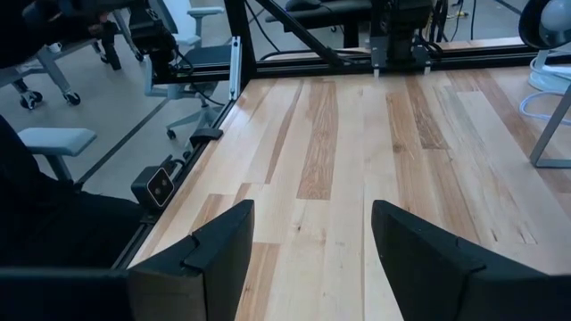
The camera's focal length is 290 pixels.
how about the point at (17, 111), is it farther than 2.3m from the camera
Yes.

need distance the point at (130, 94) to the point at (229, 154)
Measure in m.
My estimate is 2.929m.

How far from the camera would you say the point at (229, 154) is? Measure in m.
I'd say 0.499m.

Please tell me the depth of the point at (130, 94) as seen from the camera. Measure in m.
It's 2.935m away.

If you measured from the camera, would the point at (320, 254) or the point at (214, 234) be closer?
The closer one is the point at (214, 234).

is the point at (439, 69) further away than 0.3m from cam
Yes.

